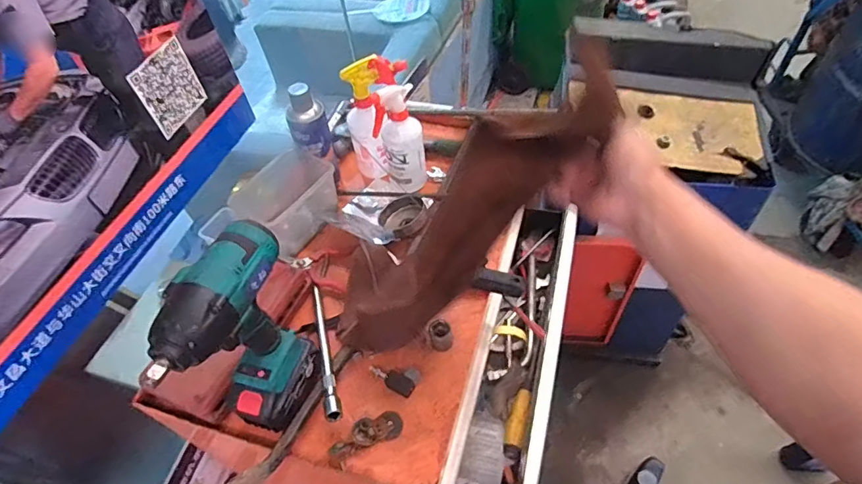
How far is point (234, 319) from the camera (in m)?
0.517
